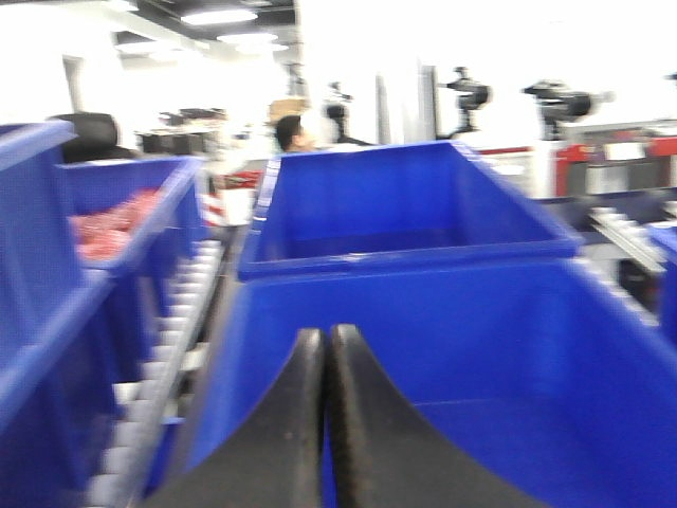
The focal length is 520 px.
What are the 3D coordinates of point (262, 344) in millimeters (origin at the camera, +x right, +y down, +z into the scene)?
(-66, 113, 531)

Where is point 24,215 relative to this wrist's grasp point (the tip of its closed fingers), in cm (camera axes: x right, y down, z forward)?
(-23.9, -4.3, 29.6)

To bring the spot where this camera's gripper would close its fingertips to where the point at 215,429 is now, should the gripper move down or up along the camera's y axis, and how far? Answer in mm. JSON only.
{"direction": "down", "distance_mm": 98}

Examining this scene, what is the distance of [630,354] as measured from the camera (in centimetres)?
40.9

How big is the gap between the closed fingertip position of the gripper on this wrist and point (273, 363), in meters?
0.44

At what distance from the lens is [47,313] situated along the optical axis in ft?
1.49

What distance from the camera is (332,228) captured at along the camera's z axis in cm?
97.4

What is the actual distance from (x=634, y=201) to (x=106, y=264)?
0.86m

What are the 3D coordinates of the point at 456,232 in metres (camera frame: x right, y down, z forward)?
(0.225, 0.000, 0.927)

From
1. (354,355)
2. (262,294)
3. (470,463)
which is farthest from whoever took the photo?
(262,294)

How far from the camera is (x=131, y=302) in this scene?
62.4cm

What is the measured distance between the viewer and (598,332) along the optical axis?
455 millimetres

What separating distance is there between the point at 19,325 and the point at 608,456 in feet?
1.60

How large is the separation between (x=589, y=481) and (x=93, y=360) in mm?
477

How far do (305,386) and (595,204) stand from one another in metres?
0.97

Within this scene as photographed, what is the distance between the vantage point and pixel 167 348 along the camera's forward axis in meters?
0.72

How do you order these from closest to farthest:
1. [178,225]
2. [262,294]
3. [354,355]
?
1. [354,355]
2. [262,294]
3. [178,225]

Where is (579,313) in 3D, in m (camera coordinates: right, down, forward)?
(0.230, 0.075, 0.487)

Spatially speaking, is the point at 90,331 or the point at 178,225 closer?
the point at 90,331

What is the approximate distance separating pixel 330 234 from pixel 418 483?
916 millimetres

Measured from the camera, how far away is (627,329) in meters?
0.41

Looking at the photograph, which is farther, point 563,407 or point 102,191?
point 102,191

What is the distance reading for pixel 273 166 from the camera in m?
0.92

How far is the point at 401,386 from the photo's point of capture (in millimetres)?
560

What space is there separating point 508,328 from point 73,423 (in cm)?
42.6

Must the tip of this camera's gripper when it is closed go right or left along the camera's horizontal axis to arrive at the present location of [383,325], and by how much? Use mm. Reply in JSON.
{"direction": "right", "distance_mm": 55}

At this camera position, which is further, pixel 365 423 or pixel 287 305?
pixel 287 305
